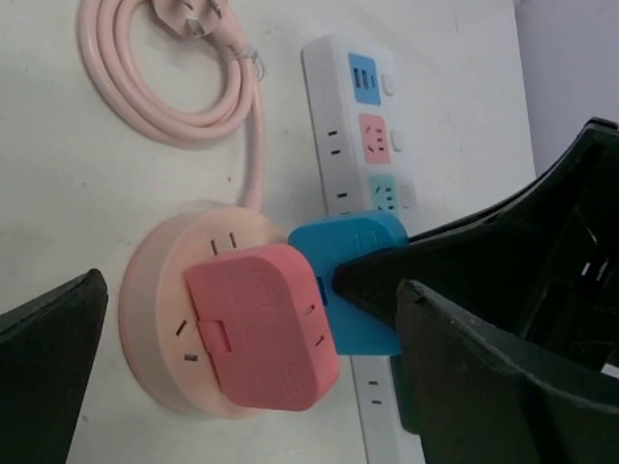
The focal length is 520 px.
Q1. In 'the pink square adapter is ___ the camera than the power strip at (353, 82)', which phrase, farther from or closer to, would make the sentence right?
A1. closer to

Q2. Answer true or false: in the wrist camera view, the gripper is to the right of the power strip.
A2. false

